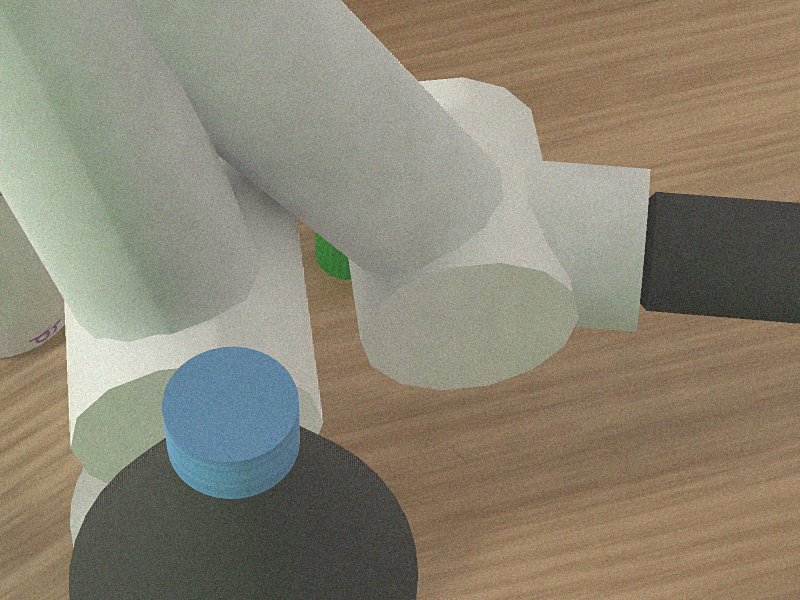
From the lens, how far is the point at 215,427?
0.421 meters

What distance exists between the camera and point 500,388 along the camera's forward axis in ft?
2.624

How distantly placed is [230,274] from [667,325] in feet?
0.959

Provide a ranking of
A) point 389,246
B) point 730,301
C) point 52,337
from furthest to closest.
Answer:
point 52,337
point 730,301
point 389,246

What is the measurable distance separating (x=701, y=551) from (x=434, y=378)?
0.134 meters

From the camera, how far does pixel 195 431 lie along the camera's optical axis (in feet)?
1.378

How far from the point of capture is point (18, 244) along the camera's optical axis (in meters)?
0.744

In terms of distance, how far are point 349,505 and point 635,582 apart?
31.1 cm

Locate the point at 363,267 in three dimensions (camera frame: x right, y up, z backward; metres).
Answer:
(-0.013, 0.011, -0.678)

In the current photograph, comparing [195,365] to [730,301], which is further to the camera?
[730,301]

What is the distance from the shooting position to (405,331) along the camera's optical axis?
2.248ft

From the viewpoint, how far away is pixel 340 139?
580 millimetres

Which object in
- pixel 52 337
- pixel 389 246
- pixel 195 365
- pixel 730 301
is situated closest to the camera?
pixel 195 365

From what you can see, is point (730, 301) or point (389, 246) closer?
point (389, 246)

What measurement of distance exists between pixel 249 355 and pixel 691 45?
0.530m

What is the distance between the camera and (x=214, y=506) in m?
0.432

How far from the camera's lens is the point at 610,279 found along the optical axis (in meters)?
0.680

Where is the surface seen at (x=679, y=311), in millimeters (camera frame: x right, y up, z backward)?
(101, -4, -700)

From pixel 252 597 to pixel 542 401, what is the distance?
1.195 ft

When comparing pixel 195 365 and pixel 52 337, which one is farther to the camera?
pixel 52 337

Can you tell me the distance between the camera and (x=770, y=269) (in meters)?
0.680

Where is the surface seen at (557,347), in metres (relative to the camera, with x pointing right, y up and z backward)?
(0.058, -0.017, -0.707)

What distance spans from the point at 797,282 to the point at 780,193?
0.191 metres
